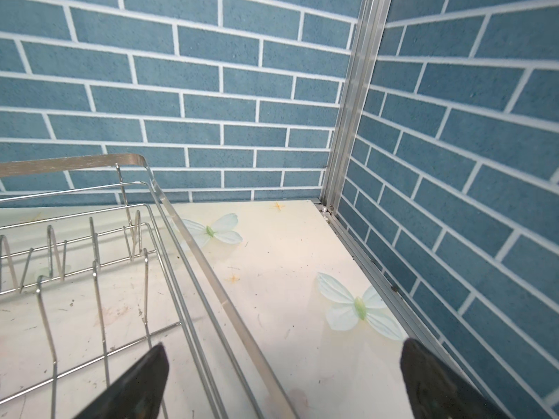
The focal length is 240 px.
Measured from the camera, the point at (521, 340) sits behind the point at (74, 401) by 0.05 meters.
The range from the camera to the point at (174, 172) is 0.44 meters.
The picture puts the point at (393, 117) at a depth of 0.38 meters.
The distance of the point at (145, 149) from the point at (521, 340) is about 0.55 meters.
